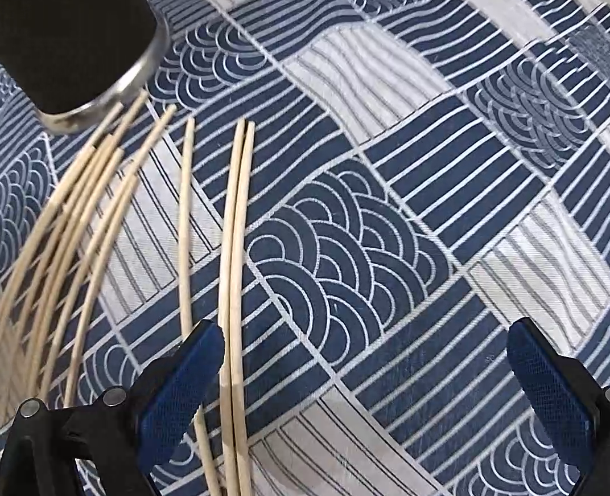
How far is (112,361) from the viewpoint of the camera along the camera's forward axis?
14.7 centimetres

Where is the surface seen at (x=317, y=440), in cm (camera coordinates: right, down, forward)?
(0.3, 8.2, 13.4)

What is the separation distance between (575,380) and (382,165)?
12.9 centimetres

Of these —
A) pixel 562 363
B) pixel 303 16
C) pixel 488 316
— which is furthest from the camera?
pixel 303 16

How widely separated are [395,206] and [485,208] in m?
0.047

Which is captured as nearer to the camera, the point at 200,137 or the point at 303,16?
the point at 200,137

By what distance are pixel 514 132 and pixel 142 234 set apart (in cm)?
20.8

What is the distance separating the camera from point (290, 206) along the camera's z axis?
161mm

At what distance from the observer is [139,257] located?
15.9 cm

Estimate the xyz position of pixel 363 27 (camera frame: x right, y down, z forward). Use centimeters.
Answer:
(3.3, -14.1, 19.0)

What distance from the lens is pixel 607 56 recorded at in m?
0.181

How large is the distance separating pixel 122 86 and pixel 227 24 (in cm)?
8.1

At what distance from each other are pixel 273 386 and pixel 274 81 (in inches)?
6.16

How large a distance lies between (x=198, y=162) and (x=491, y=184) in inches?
5.94

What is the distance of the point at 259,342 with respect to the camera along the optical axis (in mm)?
146

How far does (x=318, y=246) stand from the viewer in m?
0.156

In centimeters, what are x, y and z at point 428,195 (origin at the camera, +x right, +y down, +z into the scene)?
(5.9, -2.5, 15.9)

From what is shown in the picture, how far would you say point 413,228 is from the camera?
0.155 metres

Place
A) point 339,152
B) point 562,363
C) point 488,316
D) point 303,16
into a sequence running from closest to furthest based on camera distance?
point 562,363, point 488,316, point 339,152, point 303,16

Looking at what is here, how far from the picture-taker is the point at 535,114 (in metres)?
0.168

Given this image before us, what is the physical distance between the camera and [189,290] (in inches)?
6.02

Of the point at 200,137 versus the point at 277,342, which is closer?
the point at 277,342

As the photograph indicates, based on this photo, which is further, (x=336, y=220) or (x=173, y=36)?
(x=173, y=36)
